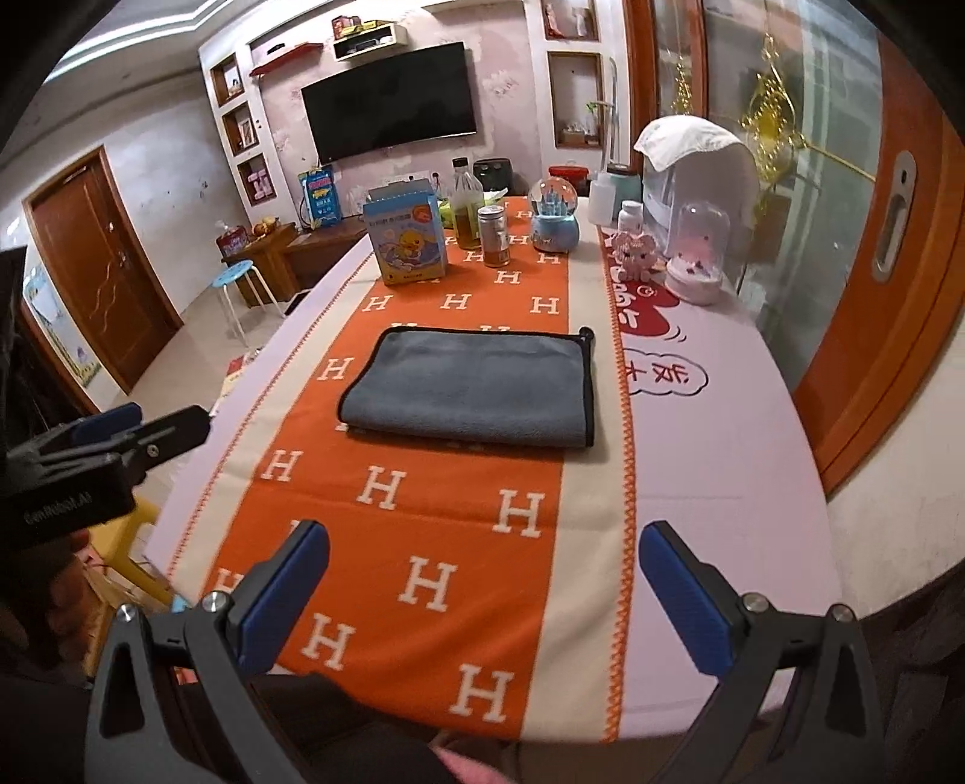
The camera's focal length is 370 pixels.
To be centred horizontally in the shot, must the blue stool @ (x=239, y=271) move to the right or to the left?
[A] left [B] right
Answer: B
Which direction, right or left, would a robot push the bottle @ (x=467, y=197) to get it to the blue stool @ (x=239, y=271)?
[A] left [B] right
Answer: A
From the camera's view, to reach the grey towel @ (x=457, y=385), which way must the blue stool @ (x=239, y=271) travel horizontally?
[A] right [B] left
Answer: A
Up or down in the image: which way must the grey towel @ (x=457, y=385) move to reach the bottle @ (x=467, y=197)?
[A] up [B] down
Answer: A
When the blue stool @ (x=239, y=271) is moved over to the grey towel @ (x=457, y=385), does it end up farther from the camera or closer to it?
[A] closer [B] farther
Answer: A
